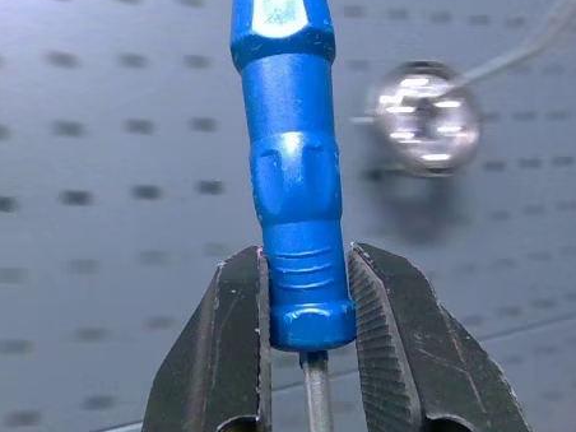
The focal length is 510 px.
> Work out how far the surface at (125, 416) is from the camera's viewpoint. A rough figure will do.
21 cm
> Work out how far the surface at (447, 390) is from the camera's viewpoint. A rough figure will do.
6 cm
> Work out how far the surface at (385, 198) is from the camera's viewpoint. A rough figure will do.
26 cm
> Work out how far the surface at (185, 135) is from the camera's viewpoint. A rough figure will do.
22 cm
> Work out how far the surface at (460, 212) is from the camera's viewpoint. A rough figure will do.
28 cm
> Work out how far the surface at (166, 114) is from the camera's viewpoint. A rough figure will do.
22 cm
> Judging from the image, how far is the surface at (566, 396) from the surface at (460, 212)? A rough figure will do.
14 cm
